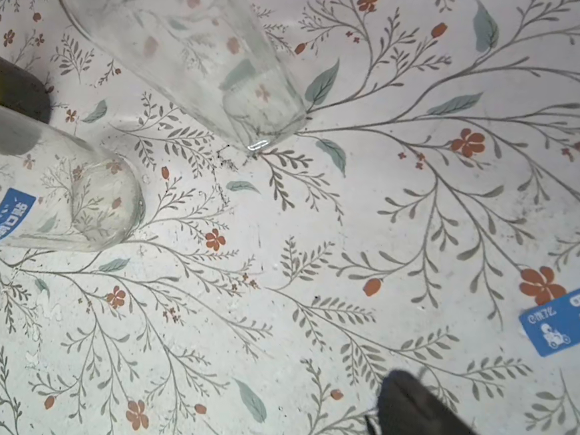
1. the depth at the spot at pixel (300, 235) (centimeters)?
Approximately 30 cm.
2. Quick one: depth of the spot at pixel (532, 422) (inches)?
Approximately 11 in.
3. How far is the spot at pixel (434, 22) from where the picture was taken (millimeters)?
Approximately 299 mm.
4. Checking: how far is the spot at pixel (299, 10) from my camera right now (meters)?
Approximately 0.32 m.
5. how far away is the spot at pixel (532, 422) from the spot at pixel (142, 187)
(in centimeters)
Approximately 26 cm.
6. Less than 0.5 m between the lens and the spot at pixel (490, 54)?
Yes.
